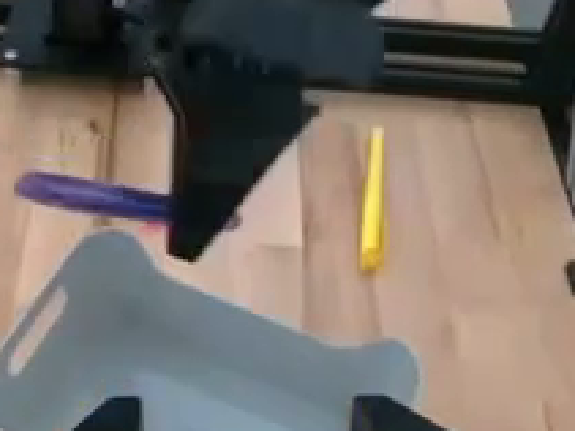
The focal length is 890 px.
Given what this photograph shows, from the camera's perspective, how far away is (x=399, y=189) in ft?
2.14

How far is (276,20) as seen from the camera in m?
0.26

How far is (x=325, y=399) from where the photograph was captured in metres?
0.49

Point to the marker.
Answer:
[88, 197]

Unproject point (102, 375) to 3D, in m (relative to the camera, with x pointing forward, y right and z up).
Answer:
(0.506, -0.109, -0.094)

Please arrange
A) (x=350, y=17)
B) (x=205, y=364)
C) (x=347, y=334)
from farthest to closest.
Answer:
(x=347, y=334) > (x=205, y=364) > (x=350, y=17)

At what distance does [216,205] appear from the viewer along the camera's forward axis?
13.46 inches

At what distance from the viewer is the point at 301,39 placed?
0.27 metres

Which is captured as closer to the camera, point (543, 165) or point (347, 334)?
point (347, 334)

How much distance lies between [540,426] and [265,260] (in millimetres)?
197

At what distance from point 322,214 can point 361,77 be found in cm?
35.3

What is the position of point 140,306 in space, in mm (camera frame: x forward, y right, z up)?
(502, -86, -53)

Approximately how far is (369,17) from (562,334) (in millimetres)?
374

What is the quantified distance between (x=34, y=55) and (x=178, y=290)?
271mm

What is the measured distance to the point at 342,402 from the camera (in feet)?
1.61

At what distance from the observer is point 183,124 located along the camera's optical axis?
0.33 metres

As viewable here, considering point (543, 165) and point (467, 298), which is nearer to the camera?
point (467, 298)

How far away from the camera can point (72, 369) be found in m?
0.50
